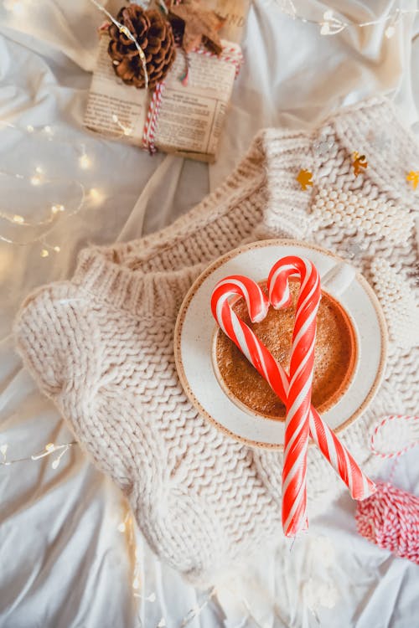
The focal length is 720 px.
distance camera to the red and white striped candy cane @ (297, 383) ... 0.465 metres
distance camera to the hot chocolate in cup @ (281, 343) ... 0.514 metres
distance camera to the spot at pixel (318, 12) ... 0.670 metres
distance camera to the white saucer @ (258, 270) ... 0.530 metres
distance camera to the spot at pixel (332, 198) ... 0.568 metres
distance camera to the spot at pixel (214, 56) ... 0.654 metres
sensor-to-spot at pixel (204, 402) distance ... 0.522 metres
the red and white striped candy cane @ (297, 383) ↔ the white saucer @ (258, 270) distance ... 0.104 metres
